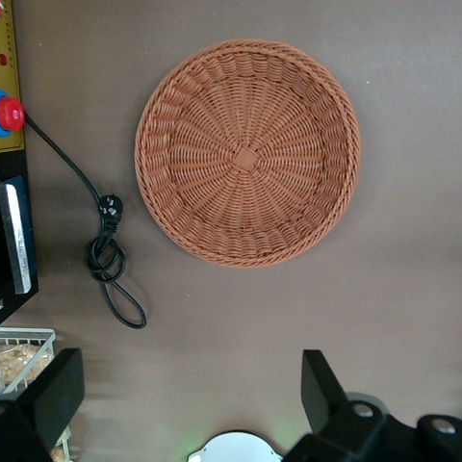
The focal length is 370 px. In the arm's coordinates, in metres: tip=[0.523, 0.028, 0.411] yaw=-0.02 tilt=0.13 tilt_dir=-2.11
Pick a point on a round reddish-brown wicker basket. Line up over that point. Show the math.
Round reddish-brown wicker basket: at (246, 144)
Where the gripper would land: (229, 197)
Offset right in the image ≈ 0.023 m
Offset up in the image ≈ 0.075 m
Image right, in the arm's axes = (cos(yaw), sin(yaw)) = (cos(-0.02), sin(-0.02)) = (1.000, -0.020)
Image up, in the arm's axes = (-sin(yaw), cos(yaw)) = (0.020, 1.000)
Move = offset right × image right + offset up × image up = 0.023 × (1.000, -0.020) + 0.075 × (0.020, 1.000) = (0.025, 0.075) m
Goal = tip + move = (0.523, 0.028) + (0.025, 0.075) = (0.548, 0.103) m
Distance to move = √(0.025² + 0.075²) = 0.079 m
Lined up before the move (within 0.02 m)? 0.079 ≥ 0.02, so no
